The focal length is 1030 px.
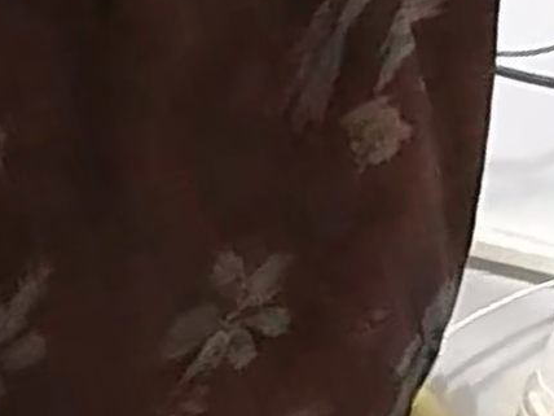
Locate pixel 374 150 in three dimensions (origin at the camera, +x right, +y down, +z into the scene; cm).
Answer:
(2.0, -1.1, 20.6)

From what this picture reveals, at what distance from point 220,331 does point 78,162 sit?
5.9cm

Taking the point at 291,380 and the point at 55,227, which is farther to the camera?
the point at 291,380

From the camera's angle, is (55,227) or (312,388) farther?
(312,388)

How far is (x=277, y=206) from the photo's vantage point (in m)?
0.22

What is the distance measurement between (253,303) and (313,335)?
1.5 cm

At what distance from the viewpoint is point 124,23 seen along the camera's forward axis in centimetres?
18.3

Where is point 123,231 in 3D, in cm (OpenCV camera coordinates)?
(-3.1, 0.5, 21.0)

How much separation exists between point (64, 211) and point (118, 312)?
0.03m

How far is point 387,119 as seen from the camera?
203 mm

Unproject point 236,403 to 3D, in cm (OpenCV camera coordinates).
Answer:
(-1.0, 4.6, 24.4)

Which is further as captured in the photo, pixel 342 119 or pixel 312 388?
pixel 312 388

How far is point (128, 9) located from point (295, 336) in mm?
87

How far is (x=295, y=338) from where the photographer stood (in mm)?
234

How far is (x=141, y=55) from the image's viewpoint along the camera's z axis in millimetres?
188

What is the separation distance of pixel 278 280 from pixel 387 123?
47 mm

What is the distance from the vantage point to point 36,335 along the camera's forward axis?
0.703 ft

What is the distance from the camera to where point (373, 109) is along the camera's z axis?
202mm

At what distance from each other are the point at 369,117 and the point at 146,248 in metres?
0.05

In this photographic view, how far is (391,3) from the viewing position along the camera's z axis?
7.60 inches

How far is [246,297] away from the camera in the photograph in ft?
0.76
